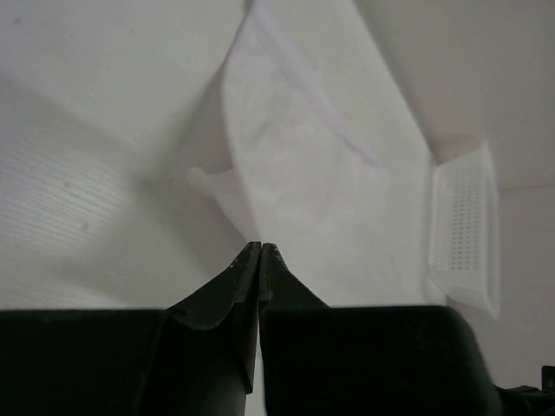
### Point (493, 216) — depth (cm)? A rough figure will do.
Around 86 cm.

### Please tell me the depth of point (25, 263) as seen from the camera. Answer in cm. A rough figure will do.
Around 17 cm.

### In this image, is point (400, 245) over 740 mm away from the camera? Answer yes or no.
No.

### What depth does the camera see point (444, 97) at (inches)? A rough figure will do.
Around 26 in.

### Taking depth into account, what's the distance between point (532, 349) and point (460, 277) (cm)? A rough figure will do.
Around 26 cm.

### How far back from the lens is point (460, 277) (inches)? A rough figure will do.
Around 25 in.

